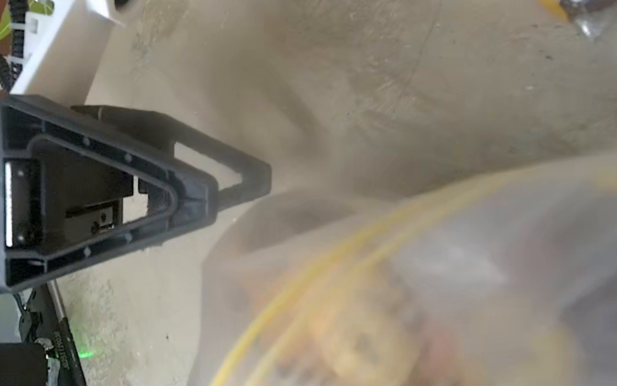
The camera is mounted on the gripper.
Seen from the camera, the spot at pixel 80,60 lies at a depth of 7.9 in.
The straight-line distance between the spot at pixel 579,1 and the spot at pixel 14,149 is 8.5 in.
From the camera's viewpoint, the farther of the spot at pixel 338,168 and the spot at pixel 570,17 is the spot at pixel 338,168.
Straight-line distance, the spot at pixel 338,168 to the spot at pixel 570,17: 4.4 in.
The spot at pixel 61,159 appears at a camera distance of 6.0 in.
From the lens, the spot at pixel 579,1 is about 8.2 in away.
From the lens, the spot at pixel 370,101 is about 10.5 in away.
